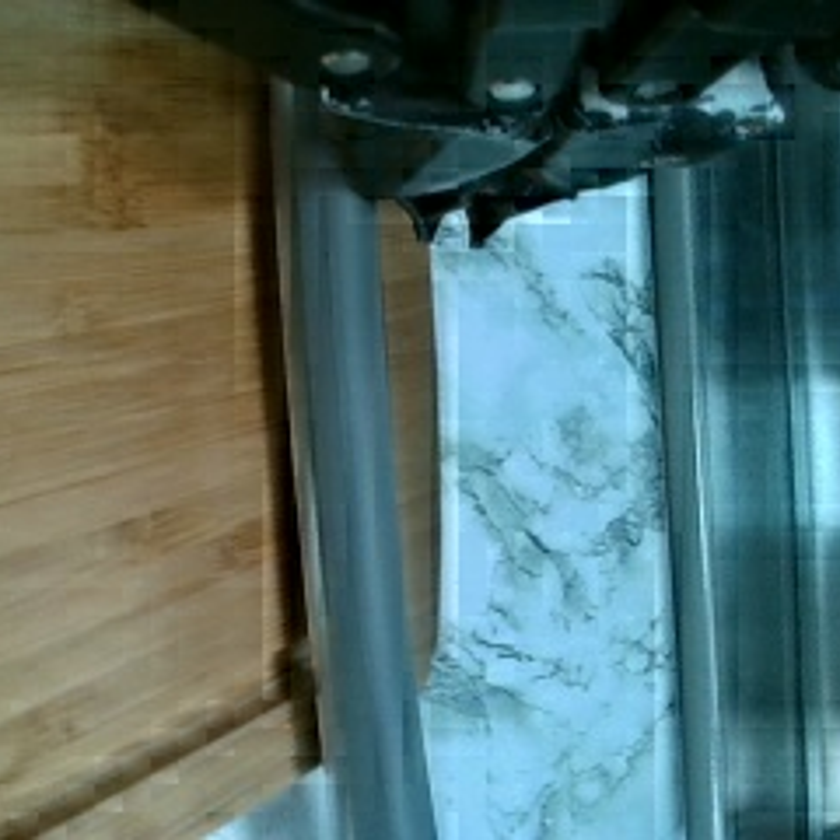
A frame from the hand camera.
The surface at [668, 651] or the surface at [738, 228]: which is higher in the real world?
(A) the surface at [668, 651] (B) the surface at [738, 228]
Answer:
B
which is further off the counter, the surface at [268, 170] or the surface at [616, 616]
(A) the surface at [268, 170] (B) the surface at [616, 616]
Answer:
A
